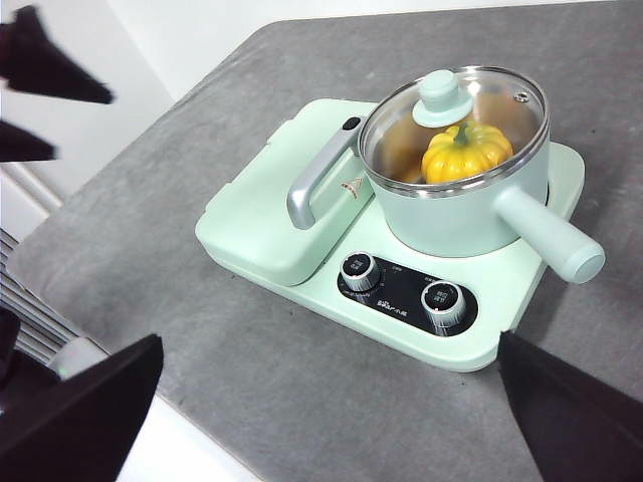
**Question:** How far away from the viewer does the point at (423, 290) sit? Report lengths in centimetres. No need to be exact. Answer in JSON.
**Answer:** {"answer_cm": 39}

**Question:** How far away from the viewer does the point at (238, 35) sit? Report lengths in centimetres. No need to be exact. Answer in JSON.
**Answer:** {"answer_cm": 117}

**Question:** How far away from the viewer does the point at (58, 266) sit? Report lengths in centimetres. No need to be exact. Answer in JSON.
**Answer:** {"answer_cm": 71}

